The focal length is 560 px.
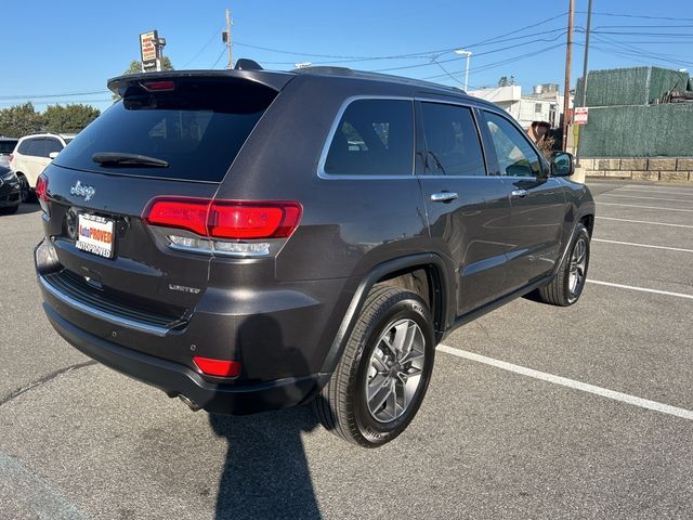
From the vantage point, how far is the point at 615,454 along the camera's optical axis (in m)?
2.90

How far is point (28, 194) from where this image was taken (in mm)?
13391

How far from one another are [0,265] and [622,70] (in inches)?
999

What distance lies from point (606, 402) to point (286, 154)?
8.25 feet

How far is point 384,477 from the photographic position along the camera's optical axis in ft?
8.82

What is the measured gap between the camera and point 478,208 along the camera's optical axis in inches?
138

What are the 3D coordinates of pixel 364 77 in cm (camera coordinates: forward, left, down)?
(298, -9, -96)

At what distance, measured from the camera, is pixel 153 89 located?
2832mm

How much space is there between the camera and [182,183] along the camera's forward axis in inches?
91.7

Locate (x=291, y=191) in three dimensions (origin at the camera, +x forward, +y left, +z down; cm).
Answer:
(232, 22, -28)

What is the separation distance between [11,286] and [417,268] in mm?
4556

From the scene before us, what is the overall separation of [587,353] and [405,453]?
6.68 ft

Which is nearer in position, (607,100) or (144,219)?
(144,219)

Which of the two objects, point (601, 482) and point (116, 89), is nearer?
point (601, 482)

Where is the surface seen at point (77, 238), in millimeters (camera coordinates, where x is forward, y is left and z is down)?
(2781, 1325, -104)

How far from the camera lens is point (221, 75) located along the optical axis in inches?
101

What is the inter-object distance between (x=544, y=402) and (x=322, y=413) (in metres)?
1.50

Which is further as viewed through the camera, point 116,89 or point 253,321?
point 116,89

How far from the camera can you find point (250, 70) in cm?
256

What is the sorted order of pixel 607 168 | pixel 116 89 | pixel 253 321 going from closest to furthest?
pixel 253 321
pixel 116 89
pixel 607 168

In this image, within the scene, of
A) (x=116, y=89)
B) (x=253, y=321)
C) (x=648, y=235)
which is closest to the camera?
(x=253, y=321)

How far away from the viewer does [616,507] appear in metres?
2.49

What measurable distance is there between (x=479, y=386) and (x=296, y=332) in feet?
5.80
